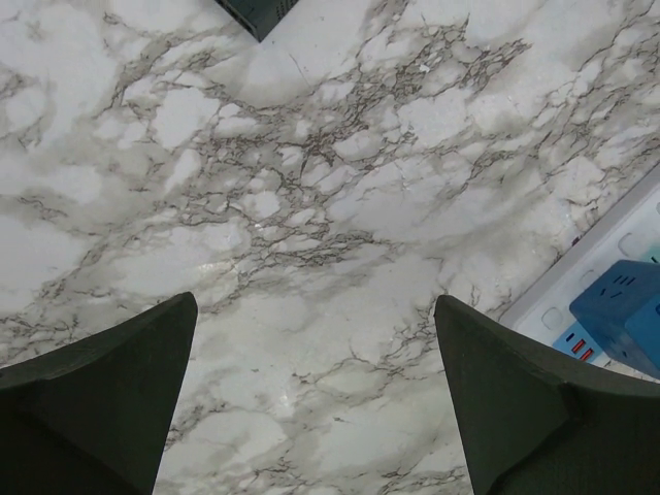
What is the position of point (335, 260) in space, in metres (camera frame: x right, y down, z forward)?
(0.002, 0.007, 0.339)

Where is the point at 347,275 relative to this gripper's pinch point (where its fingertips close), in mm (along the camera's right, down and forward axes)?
(18, 1, 191)

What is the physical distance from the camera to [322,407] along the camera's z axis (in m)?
0.346

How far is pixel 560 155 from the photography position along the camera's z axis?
34.0 cm

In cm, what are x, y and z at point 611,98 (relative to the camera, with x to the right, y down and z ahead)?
(23.6, -13.1, 33.9)

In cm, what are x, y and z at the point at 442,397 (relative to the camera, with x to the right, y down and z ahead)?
(9.5, 12.6, 34.9)

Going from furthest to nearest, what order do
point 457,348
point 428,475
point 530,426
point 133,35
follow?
point 428,475 > point 133,35 > point 457,348 > point 530,426

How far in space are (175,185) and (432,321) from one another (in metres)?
0.243

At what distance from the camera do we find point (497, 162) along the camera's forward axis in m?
0.339

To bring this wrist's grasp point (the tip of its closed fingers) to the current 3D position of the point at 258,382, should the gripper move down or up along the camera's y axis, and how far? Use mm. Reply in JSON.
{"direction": "down", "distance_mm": 91}

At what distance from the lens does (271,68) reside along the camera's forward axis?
1.080ft

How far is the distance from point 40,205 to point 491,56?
39.3cm

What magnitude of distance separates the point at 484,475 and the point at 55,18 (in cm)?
42.1

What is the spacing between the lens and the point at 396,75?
33.2 centimetres

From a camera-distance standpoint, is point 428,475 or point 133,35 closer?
point 133,35

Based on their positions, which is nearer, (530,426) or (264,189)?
(530,426)

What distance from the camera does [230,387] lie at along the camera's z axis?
34.3 cm

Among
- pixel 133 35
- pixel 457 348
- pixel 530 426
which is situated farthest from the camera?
pixel 133 35

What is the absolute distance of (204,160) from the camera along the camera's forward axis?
332mm

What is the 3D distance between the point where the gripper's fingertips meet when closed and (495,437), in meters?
0.075

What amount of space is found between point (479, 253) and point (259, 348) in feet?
0.665

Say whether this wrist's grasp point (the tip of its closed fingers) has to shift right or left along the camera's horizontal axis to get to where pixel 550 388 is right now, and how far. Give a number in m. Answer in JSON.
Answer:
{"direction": "right", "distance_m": 0.045}

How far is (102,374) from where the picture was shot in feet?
0.292

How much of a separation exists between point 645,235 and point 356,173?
0.234 metres

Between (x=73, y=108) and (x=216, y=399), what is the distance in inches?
10.53

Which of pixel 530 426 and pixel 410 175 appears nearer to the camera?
pixel 530 426

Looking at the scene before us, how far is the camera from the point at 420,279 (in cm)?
34.2
